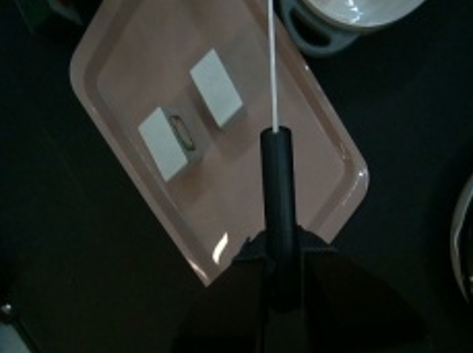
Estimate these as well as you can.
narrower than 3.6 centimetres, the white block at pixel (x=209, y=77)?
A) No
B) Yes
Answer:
B)
